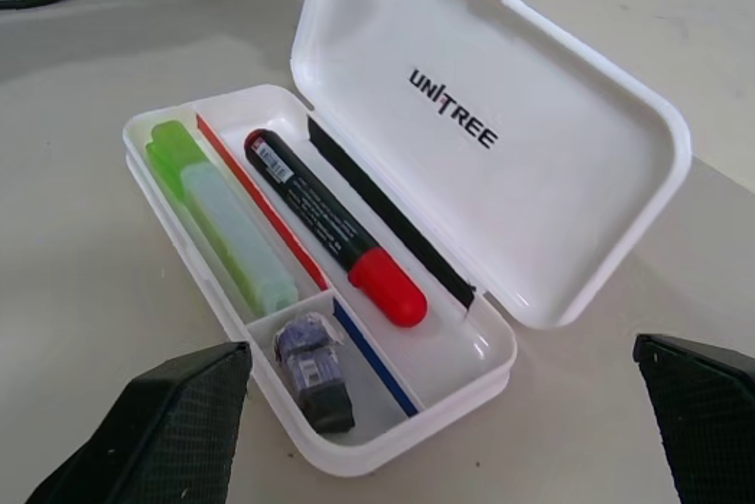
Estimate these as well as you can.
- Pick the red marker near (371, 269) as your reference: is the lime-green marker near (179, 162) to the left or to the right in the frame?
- Left.
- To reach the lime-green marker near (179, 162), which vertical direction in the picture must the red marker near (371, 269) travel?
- Up.
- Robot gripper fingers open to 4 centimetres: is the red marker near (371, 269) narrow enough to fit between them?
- Yes.
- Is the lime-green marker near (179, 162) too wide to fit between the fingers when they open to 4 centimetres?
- No.
